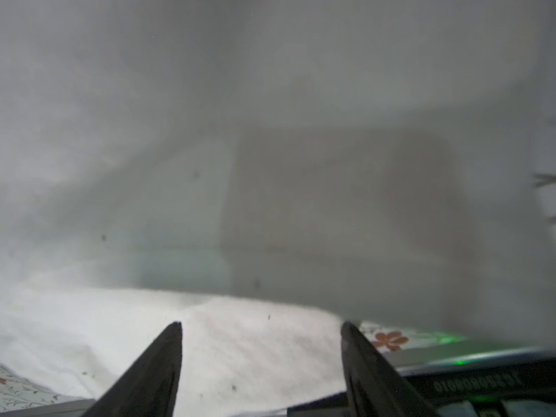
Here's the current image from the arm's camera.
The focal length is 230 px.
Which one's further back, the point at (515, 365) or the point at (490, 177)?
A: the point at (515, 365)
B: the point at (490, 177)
A
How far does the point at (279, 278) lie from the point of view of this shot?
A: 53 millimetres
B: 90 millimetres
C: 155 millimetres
B
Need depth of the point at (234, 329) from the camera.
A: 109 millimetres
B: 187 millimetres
A
